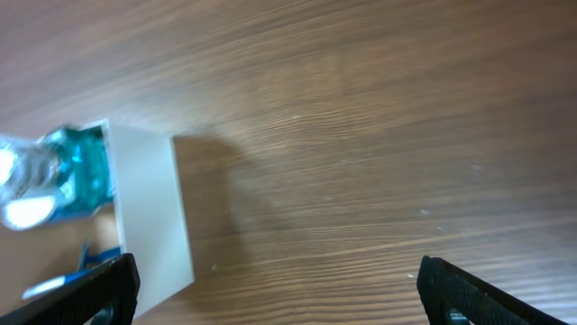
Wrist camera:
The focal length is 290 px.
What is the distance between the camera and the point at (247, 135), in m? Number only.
0.353
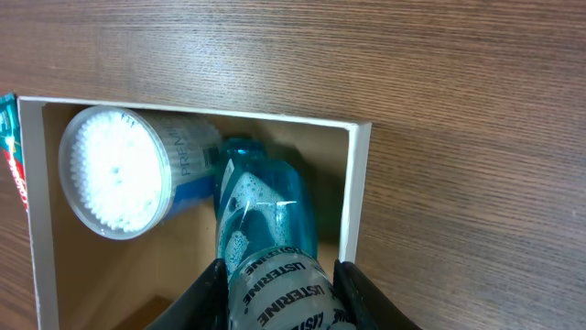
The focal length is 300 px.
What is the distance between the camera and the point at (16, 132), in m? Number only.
0.303
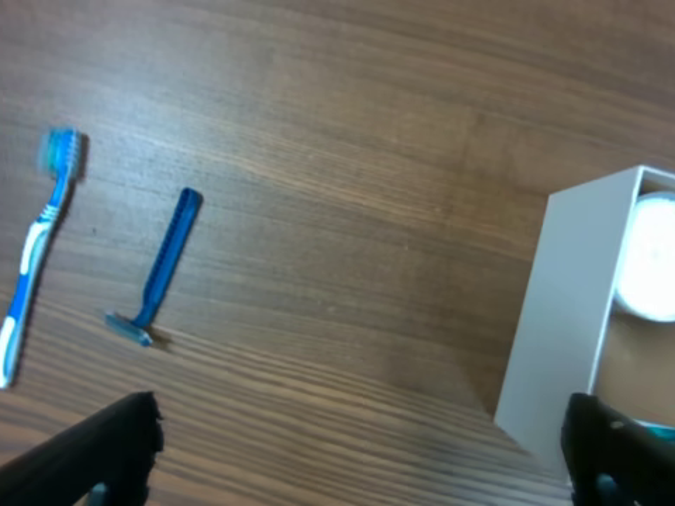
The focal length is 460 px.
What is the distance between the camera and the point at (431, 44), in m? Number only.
0.354
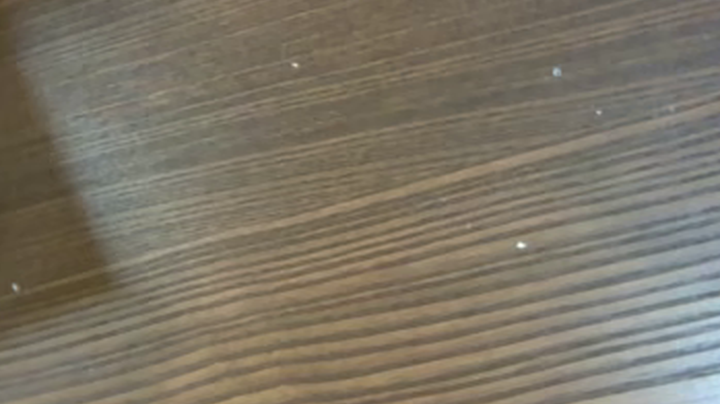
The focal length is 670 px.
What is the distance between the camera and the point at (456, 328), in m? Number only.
0.283
